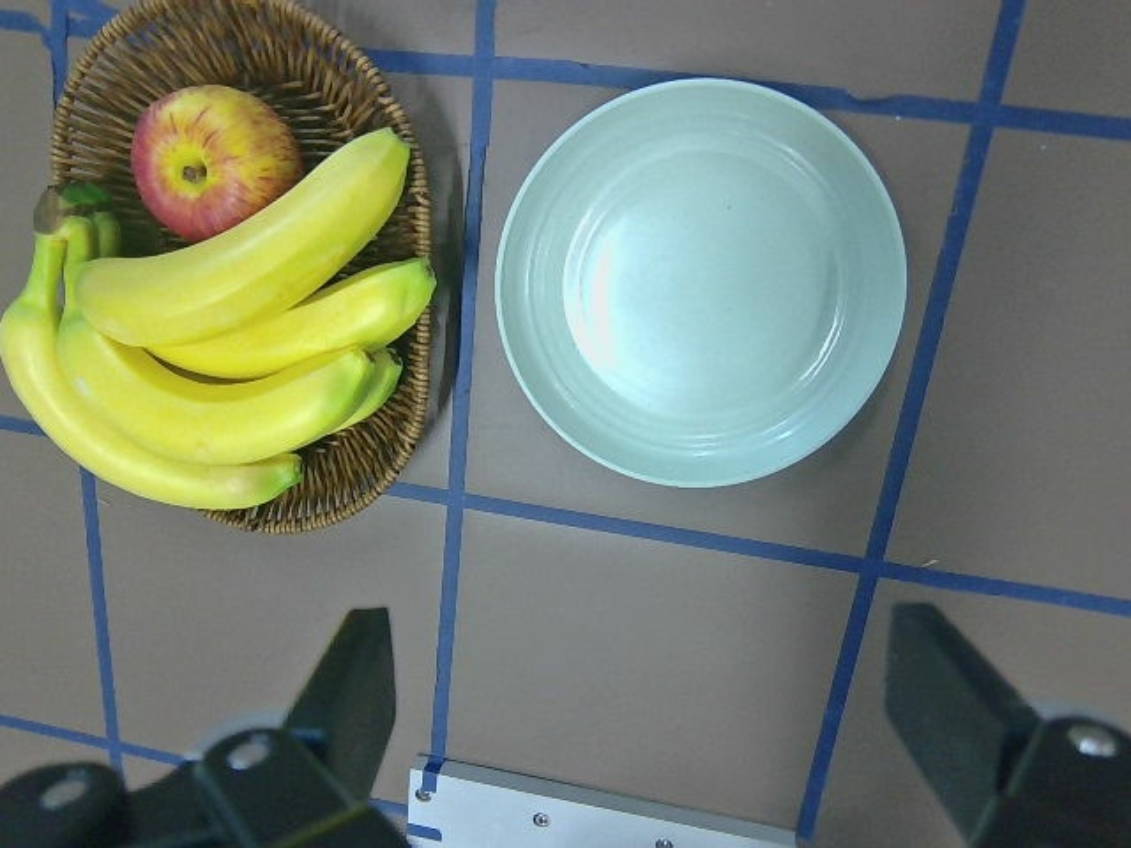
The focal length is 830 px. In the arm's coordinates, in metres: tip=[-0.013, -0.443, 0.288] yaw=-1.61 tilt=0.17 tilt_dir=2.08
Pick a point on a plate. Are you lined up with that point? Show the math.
Plate: pixel (700, 272)
Going straight down, the gripper lands at: (691, 340)
Gap right in the picture ≈ 0.004 m
Gap up in the picture ≈ 0.034 m
Picture right, in the arm's axes = (cos(yaw), sin(yaw)) = (cos(-1.61), sin(-1.61)) = (-0.039, -0.999)
Picture up, in the arm's axes = (-sin(yaw), cos(yaw)) = (0.999, -0.039)
Move = gap right · picture right + gap up · picture up = 0.004 · (-0.039, -0.999) + 0.034 · (0.999, -0.039) = (0.034, -0.005) m
New position = tip + move = (-0.013, -0.443) + (0.034, -0.005) = (0.021, -0.448) m
Length of the move = √(0.034² + (-0.005)²) = 0.034 m
Lined up (within 0.02 m)? 0.034 ≥ 0.02, so no
